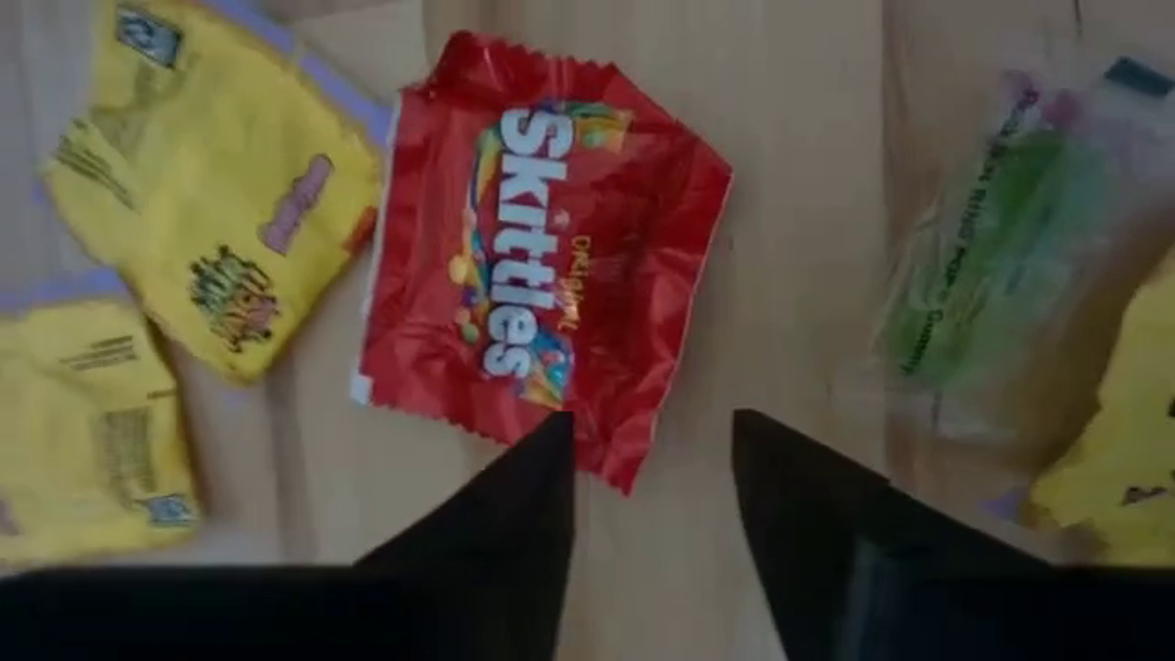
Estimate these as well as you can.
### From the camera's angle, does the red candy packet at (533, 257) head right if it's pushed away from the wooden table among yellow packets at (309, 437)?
Yes.

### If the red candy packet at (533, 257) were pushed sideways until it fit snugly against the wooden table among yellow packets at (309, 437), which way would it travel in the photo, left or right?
Left.

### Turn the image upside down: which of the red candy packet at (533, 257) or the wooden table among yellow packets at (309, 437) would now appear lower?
The red candy packet.

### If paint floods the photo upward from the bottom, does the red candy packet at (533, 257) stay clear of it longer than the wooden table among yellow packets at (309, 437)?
Yes.

